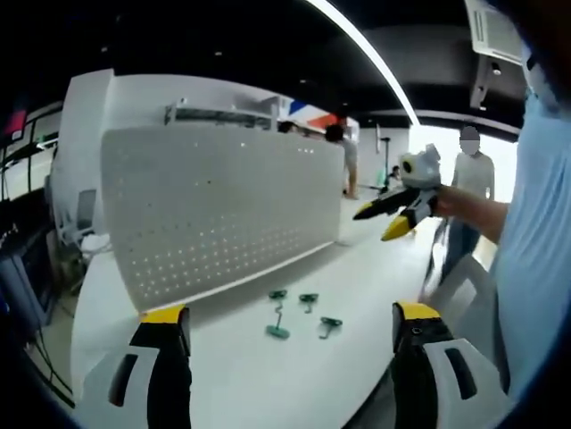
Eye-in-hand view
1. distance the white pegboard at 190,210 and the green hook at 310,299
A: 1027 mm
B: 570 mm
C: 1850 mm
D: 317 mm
D
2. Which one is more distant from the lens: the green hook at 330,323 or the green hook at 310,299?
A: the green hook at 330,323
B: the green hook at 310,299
B
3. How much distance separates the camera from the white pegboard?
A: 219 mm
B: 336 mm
B
